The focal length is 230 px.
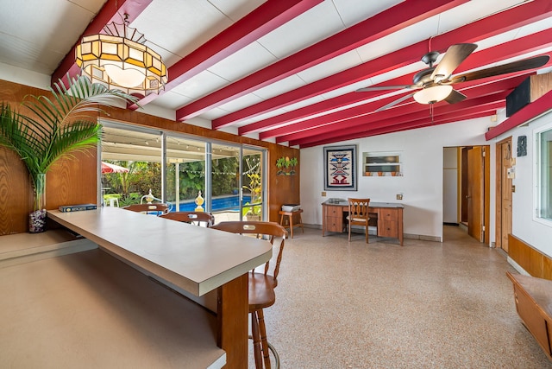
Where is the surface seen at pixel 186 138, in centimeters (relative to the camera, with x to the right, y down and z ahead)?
(-153, -78, 389)

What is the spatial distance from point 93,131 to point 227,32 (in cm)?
159

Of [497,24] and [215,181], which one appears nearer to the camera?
[497,24]

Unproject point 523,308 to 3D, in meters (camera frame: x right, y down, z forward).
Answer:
(2.11, 1.06, 1.94)

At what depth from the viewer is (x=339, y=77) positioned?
2711 millimetres

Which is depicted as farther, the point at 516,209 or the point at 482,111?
the point at 482,111

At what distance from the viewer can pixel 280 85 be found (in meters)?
2.94

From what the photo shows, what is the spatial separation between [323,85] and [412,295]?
2725 mm

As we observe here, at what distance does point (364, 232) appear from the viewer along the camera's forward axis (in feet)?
19.2

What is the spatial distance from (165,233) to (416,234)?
5655 mm

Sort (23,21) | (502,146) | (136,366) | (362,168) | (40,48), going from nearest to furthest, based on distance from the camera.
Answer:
(136,366), (23,21), (40,48), (502,146), (362,168)

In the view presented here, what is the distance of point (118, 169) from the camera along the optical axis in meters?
3.06

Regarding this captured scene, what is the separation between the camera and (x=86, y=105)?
263 centimetres

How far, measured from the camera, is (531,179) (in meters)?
3.12

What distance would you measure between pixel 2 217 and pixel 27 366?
2.22 m

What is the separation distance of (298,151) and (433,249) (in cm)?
401

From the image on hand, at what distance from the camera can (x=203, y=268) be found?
2.40ft

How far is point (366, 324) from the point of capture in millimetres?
2141

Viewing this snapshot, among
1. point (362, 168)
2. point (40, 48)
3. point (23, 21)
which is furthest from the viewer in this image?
point (362, 168)

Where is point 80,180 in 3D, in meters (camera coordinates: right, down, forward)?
(-2.20, -0.05, 2.56)

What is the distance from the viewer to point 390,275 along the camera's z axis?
3244 mm

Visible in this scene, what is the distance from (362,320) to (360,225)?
12.2 ft

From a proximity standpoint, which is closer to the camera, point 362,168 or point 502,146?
point 502,146
